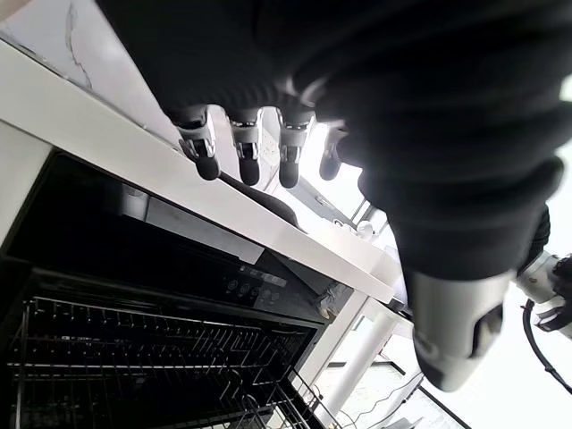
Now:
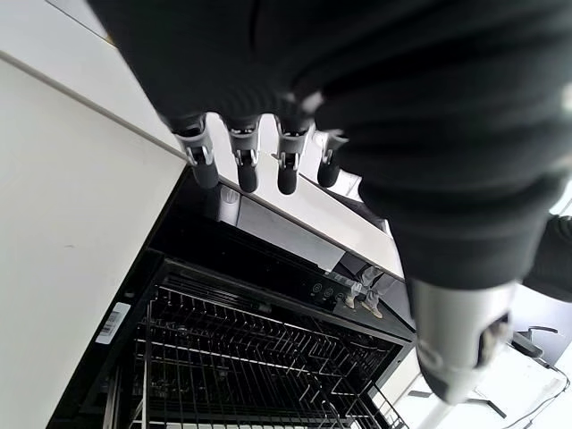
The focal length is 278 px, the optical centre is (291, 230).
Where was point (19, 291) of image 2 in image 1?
out of view
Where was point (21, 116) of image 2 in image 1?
out of view
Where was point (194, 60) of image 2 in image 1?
on the gripper
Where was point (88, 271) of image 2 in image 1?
out of view
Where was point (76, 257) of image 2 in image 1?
out of view
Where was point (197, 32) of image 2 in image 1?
on the gripper
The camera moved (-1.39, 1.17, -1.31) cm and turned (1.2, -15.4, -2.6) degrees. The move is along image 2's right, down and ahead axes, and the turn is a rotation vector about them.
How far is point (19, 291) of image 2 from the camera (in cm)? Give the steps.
Same point in image 1: out of view, so can't triangulate
Depth by eye ≈ 29.9 cm
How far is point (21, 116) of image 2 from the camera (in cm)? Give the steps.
Same point in image 1: out of view, so can't triangulate
Depth by eye ≈ 23.1 cm
